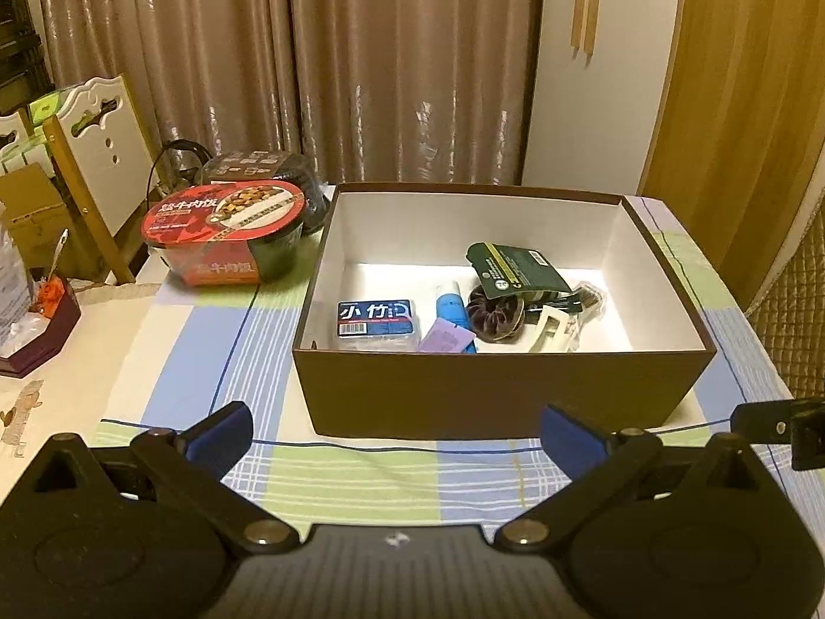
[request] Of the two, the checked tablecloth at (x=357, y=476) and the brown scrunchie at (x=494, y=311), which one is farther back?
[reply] Comparing the checked tablecloth at (x=357, y=476) with the brown scrunchie at (x=494, y=311), the object at greater depth is the brown scrunchie.
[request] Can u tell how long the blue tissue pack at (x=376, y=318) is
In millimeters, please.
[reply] The real-world length of the blue tissue pack at (x=376, y=318) comes to approximately 76 millimeters.
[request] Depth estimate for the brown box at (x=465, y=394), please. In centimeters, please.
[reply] The brown box at (x=465, y=394) appears at a camera distance of 32.1 centimeters.
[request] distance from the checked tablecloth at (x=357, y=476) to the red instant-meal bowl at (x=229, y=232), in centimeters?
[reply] The red instant-meal bowl at (x=229, y=232) lies at a distance from the checked tablecloth at (x=357, y=476) of about 28.4 centimeters.
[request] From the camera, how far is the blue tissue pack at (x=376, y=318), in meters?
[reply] From the viewpoint of this photo, the blue tissue pack at (x=376, y=318) is 0.437 meters away.
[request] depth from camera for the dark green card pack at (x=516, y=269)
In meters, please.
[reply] The camera sees the dark green card pack at (x=516, y=269) at a depth of 0.463 meters.
